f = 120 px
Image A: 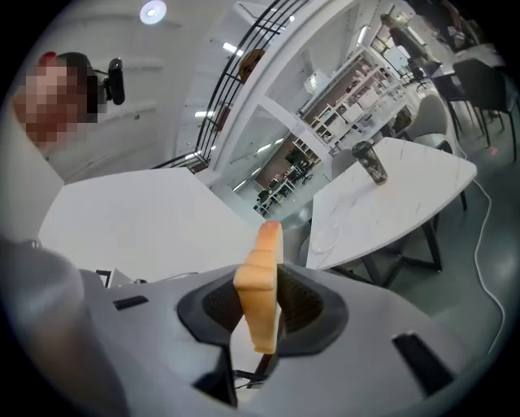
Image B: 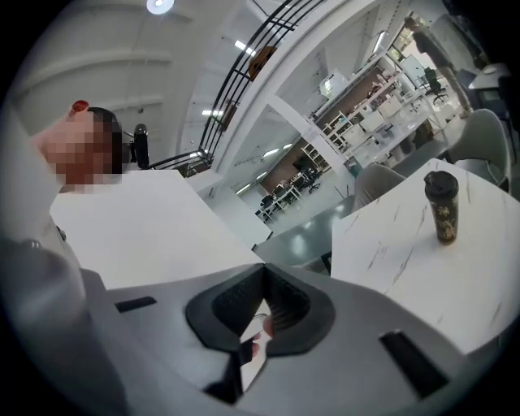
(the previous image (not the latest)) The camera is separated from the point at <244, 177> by 559 cm.
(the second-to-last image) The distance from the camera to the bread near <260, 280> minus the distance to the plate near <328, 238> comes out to -43 cm.
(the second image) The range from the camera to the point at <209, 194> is 425 cm.
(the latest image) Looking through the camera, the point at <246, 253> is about 114 cm away.
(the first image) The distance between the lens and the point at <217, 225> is 121 cm.
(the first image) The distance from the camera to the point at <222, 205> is 142 cm.
